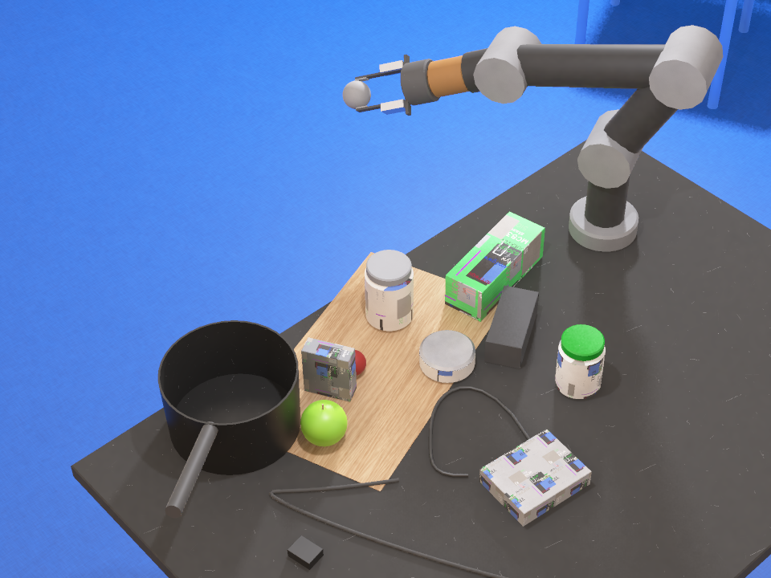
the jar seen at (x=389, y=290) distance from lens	2.19 meters.
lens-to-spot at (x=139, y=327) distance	3.33 meters.
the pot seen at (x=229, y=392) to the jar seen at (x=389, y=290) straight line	0.29 meters.
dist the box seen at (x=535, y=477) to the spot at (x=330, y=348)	0.35 meters.
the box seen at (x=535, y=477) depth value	2.02 meters.
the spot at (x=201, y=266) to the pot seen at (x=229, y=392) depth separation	1.30 meters.
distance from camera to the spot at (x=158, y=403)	3.16 meters.
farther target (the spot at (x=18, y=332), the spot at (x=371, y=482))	The spot at (x=18, y=332).
